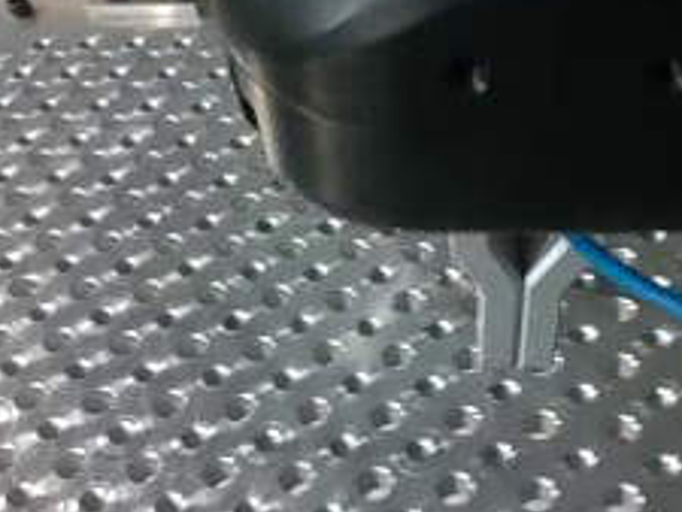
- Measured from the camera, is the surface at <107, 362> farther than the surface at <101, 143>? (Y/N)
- N
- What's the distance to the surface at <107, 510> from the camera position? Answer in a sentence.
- I'd say 0.235 metres.
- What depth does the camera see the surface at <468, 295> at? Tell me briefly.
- Looks like 0.264 metres.
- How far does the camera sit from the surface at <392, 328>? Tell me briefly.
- 0.260 metres, roughly.
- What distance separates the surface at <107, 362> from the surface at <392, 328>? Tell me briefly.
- About 0.081 metres apart.
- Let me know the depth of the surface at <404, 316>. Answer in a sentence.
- The camera is 0.262 metres from the surface at <404, 316>.
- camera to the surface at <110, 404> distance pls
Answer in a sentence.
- I'd estimate 0.260 metres.
